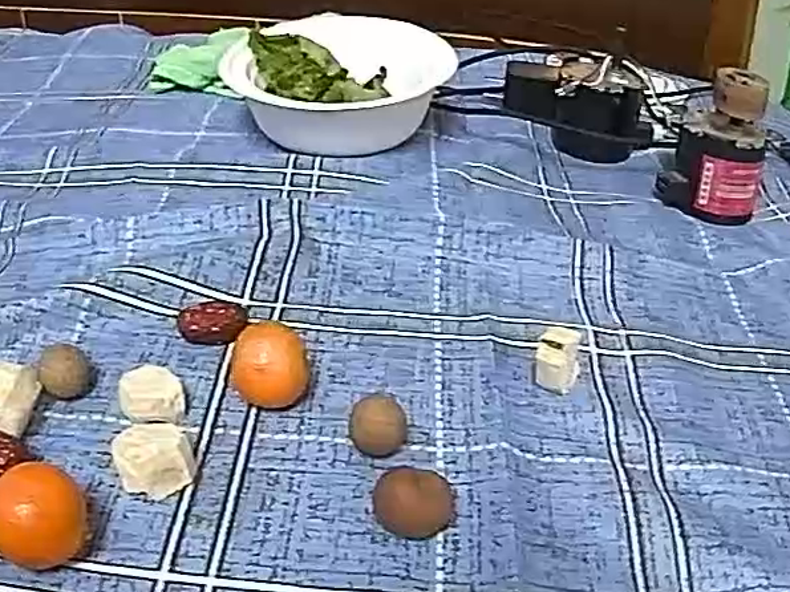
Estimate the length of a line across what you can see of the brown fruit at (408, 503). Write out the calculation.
True size ~ 2.5 cm
Endpoints: (372, 503), (456, 503)
Apparent size = 456 - 372 = 84 px
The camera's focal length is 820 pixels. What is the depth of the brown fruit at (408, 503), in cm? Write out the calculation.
Distance from the camera = focal length * true size / apparent size = 820 * 2.5 / 84 = 24.4 cm
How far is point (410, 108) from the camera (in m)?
0.438
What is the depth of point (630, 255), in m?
0.360
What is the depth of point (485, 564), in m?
0.237
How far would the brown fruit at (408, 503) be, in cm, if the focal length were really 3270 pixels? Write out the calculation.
Distance from the camera = focal length * true size / apparent size = 3270 * 2.5 / 84 = 97.3 cm
